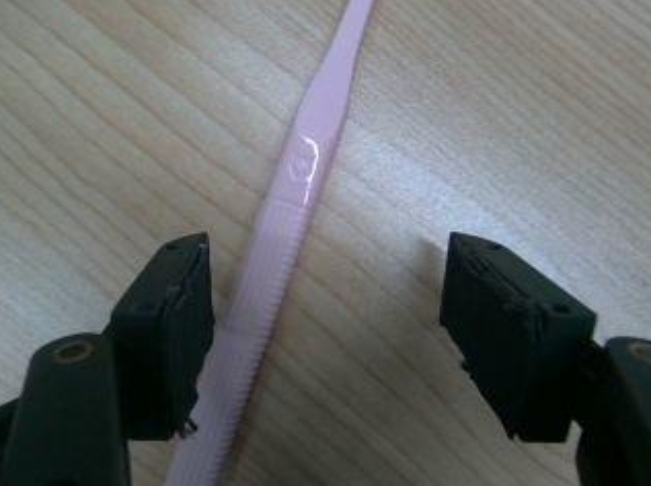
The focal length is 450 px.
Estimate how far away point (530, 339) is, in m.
0.065
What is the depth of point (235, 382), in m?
0.117
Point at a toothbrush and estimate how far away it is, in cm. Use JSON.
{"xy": [233, 359], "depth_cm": 11.7}
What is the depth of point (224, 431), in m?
0.116
